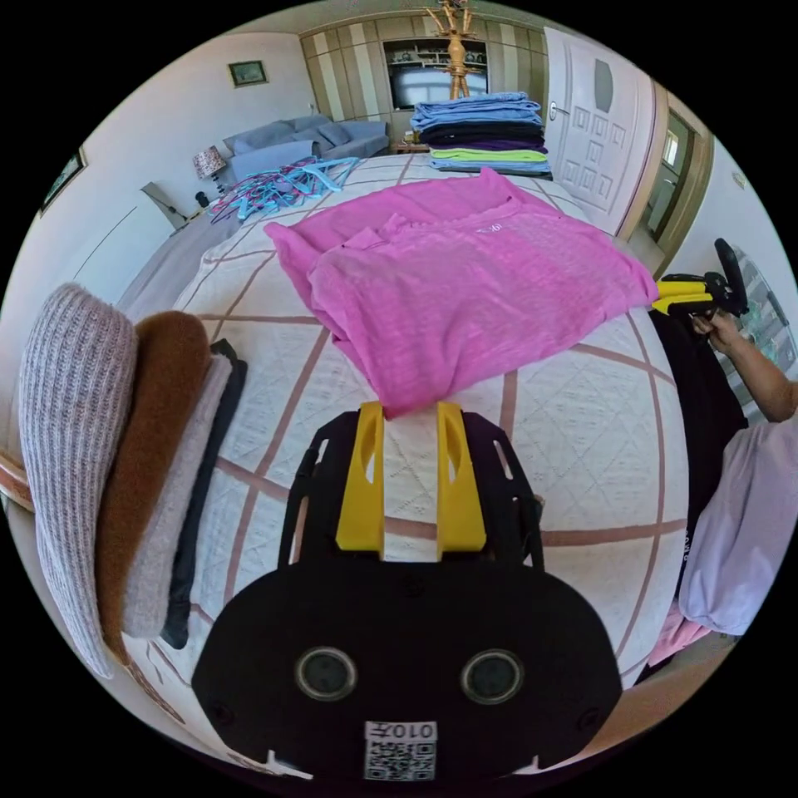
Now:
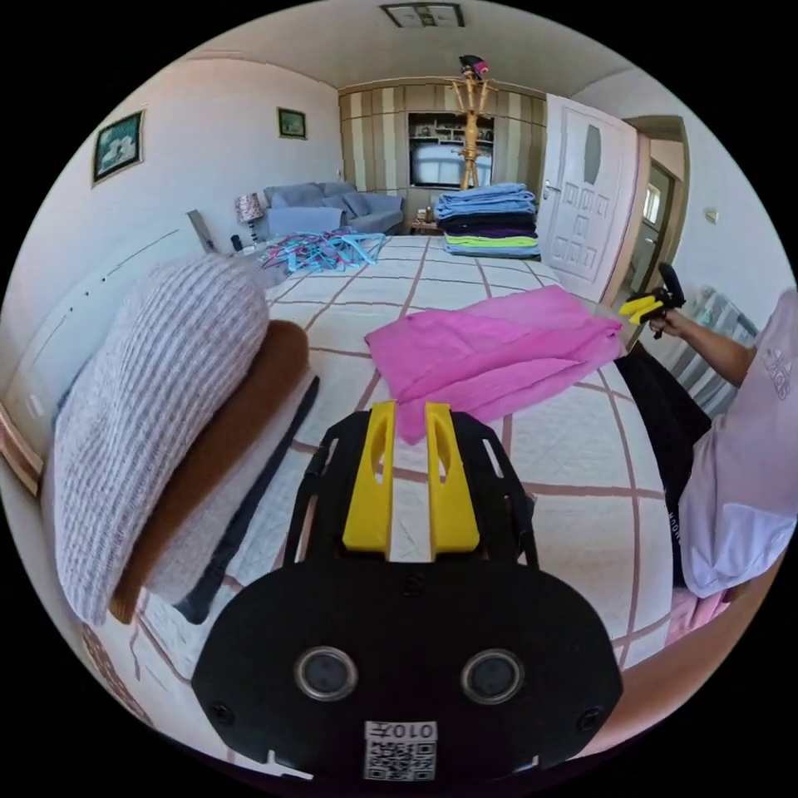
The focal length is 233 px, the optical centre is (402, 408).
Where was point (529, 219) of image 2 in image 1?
[534, 131]
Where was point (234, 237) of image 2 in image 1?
[199, 194]
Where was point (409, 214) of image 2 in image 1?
[395, 137]
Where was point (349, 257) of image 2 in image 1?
[310, 188]
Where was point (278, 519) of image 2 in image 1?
[222, 553]
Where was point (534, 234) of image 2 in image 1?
[542, 149]
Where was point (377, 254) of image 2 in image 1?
[345, 180]
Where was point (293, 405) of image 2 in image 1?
[208, 419]
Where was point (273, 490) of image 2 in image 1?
[213, 519]
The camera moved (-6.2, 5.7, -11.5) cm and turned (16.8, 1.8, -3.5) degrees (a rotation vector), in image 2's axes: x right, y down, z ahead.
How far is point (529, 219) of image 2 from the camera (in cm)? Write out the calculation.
In image 1: (534, 131)
Lens distortion: too large to triangulate
Estimated depth ≈ 66.3 cm
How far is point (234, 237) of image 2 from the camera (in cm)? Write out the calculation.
In image 1: (199, 194)
Lens distortion: too large to triangulate
Estimated depth ≈ 149.4 cm
